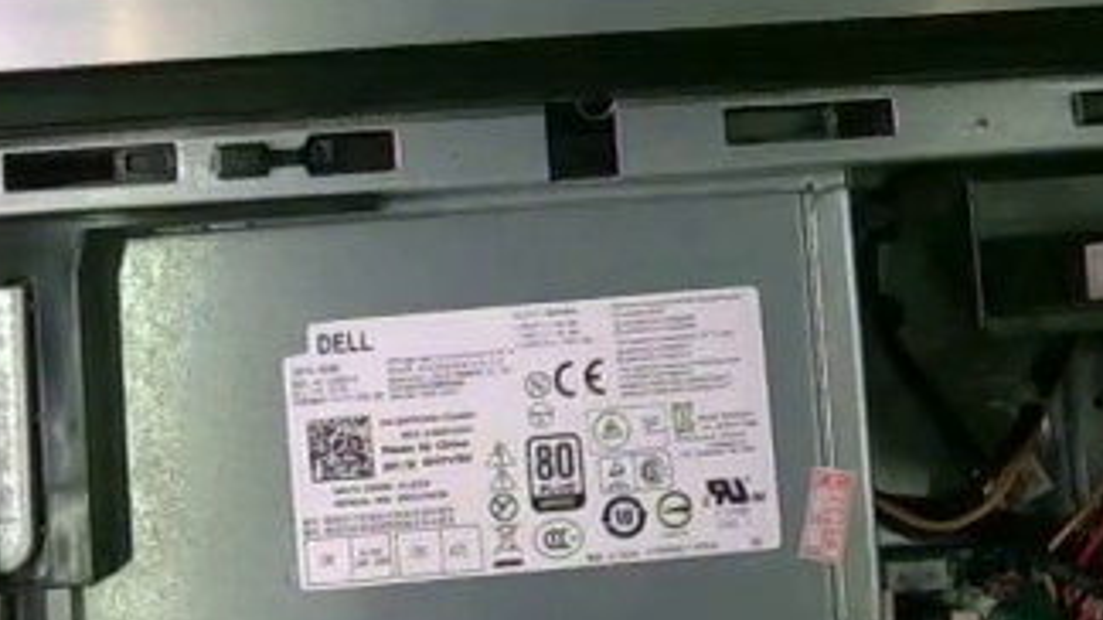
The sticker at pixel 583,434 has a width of 0.04 m.
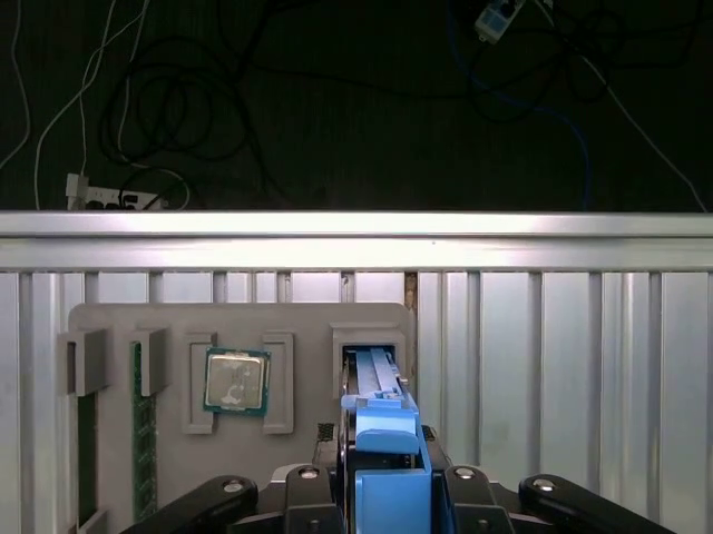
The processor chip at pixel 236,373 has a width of 0.03 m.
